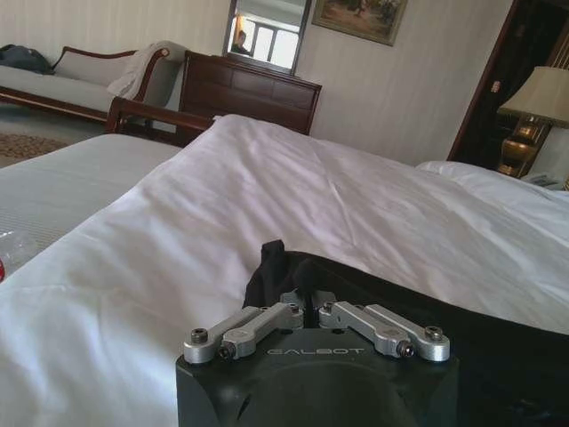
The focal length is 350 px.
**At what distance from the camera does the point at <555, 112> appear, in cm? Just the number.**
219.4

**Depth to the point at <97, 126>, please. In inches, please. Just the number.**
120.7

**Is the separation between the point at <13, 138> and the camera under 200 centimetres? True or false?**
False

